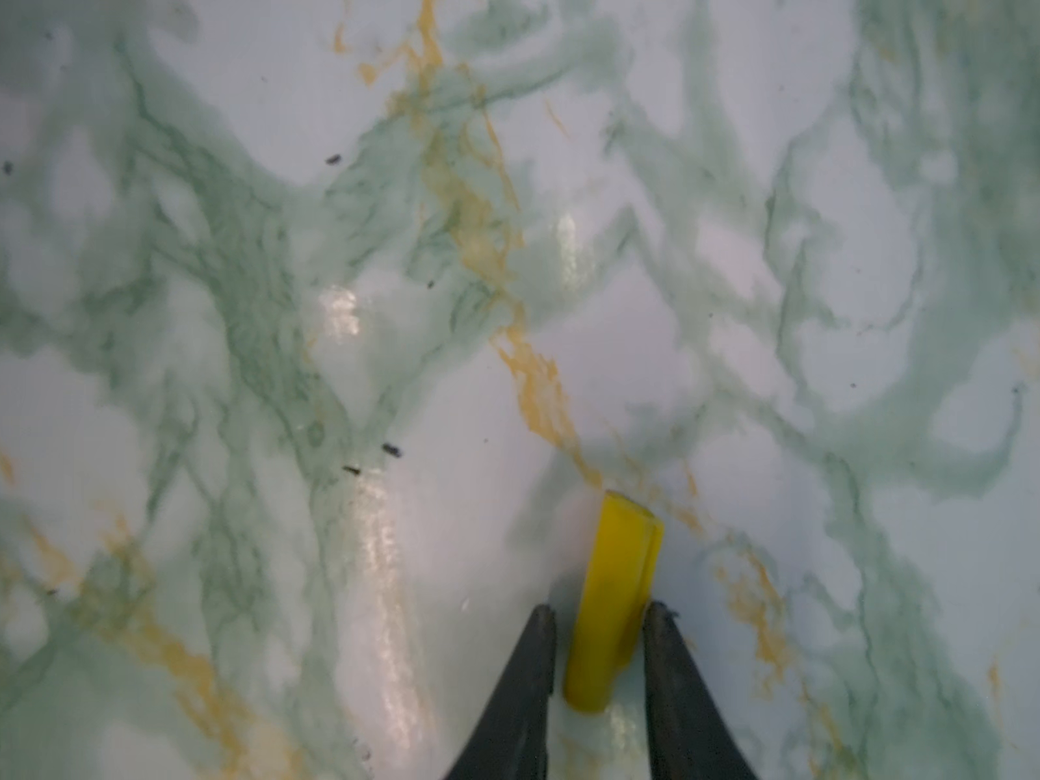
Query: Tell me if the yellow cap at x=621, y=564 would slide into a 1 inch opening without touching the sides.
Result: Yep.
